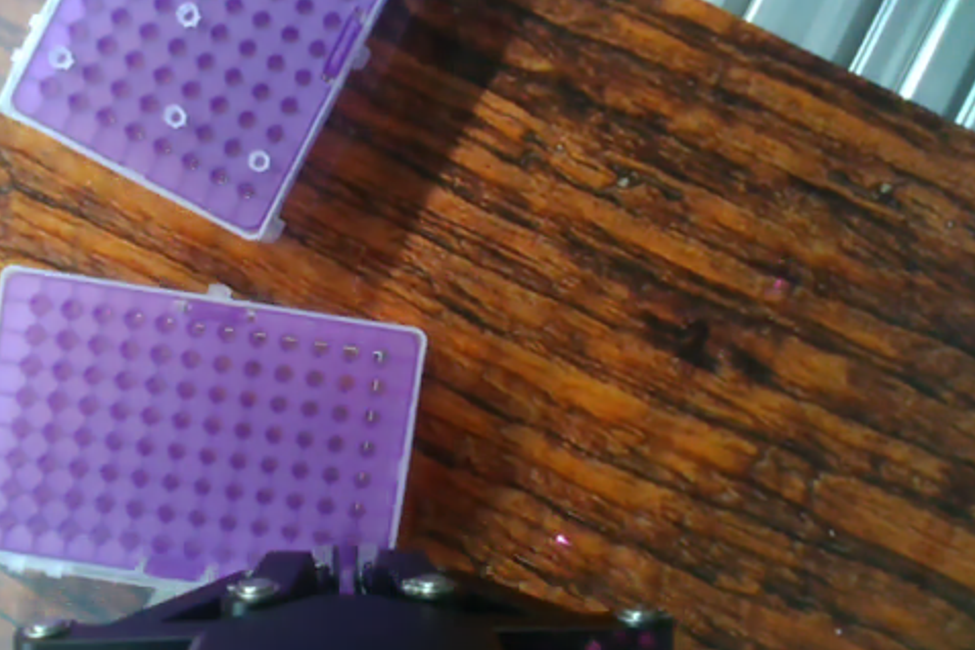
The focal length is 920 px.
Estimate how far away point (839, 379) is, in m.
0.305
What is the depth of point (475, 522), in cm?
30.7
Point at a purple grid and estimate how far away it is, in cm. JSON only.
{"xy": [199, 418], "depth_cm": 27.0}
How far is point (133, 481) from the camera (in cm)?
27.0
